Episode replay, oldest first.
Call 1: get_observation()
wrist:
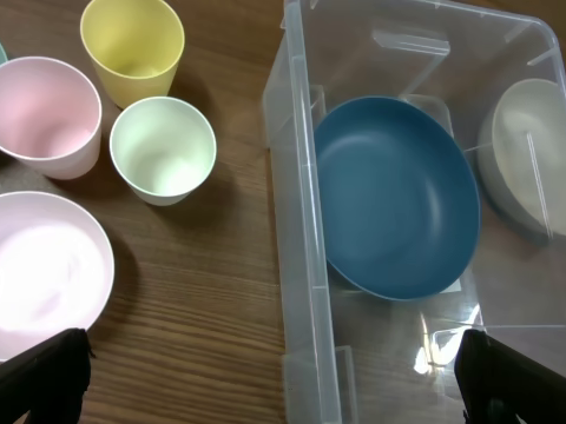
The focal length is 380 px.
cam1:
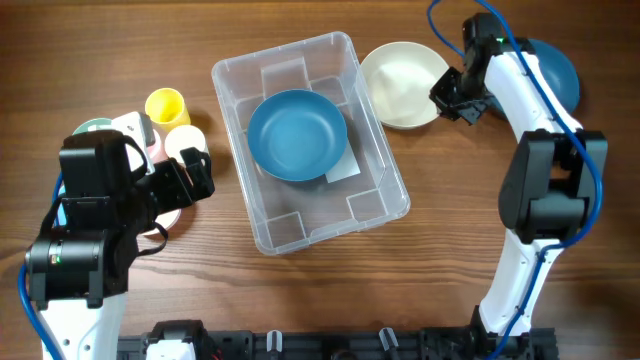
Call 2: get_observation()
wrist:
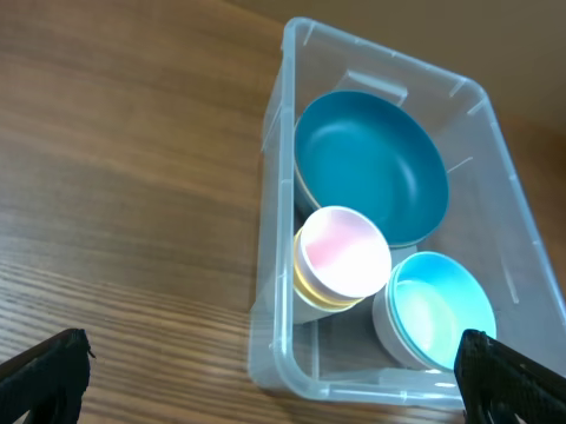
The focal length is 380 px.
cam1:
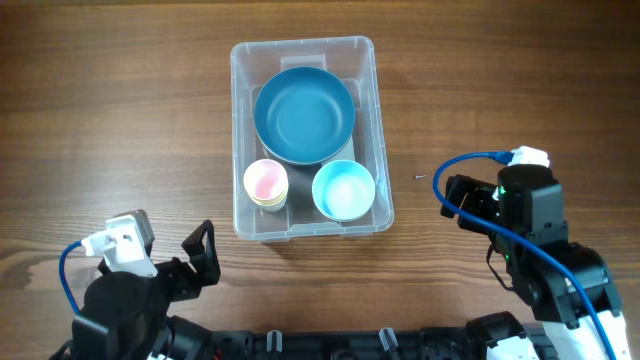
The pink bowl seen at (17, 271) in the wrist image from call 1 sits 30.0 centimetres from the camera.
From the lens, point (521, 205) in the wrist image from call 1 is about 38.9 centimetres away.
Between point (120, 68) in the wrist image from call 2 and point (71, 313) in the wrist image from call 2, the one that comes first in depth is point (71, 313) in the wrist image from call 2.
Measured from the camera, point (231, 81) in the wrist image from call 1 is 40.0 centimetres away.
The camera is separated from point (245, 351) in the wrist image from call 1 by 34.7 centimetres.
